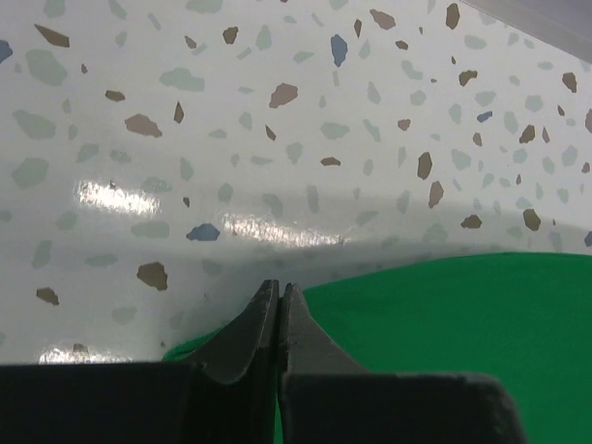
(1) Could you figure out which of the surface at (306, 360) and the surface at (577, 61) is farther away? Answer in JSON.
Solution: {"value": "surface at (577, 61)"}
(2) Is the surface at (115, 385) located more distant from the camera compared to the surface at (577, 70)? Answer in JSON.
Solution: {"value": false}
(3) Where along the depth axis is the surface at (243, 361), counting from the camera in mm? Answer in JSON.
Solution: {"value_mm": 74}
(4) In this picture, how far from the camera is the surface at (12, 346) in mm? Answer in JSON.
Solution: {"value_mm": 204}
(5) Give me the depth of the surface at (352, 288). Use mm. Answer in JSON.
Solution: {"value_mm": 244}
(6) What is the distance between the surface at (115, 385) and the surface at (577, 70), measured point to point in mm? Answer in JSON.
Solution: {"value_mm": 420}
